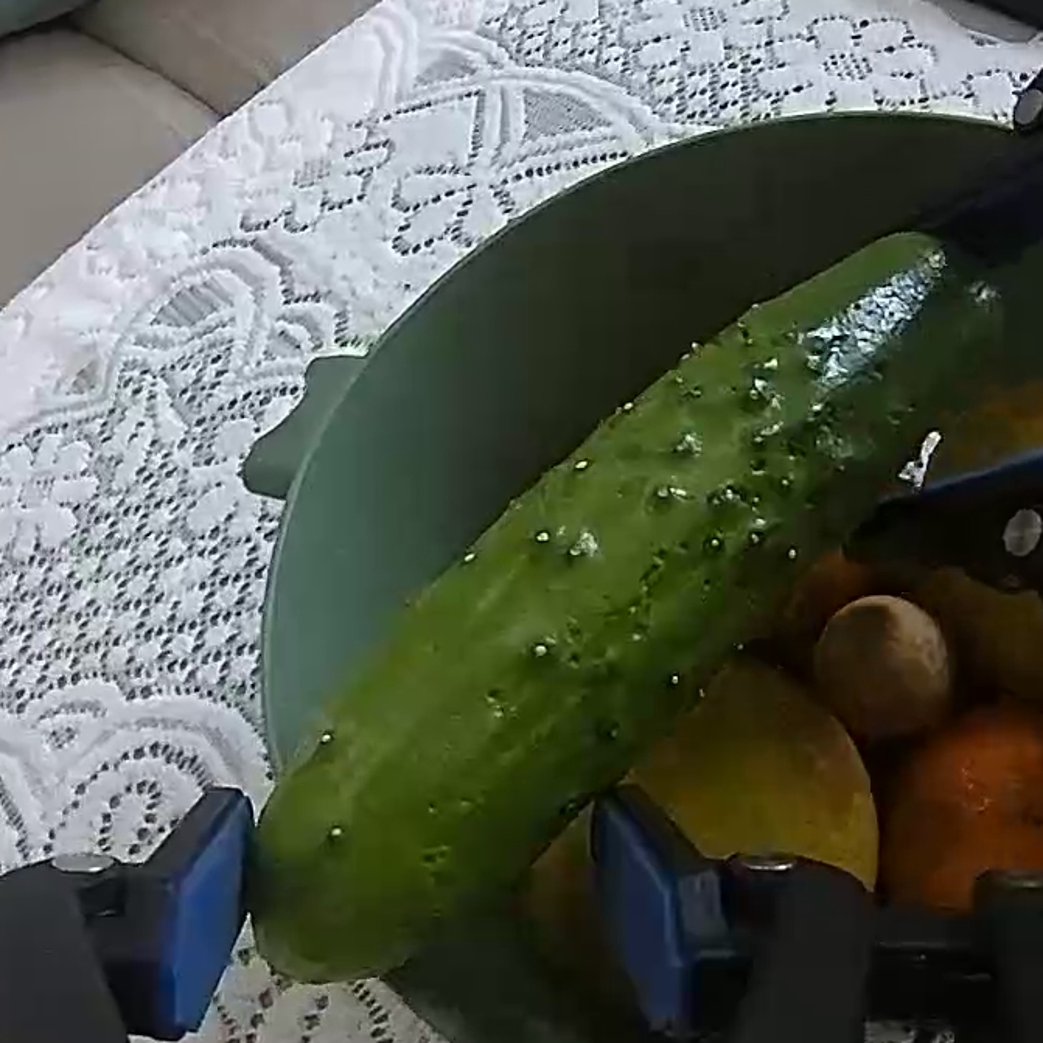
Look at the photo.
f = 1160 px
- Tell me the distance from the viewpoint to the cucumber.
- 14.3 cm
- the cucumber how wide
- 3.6 cm
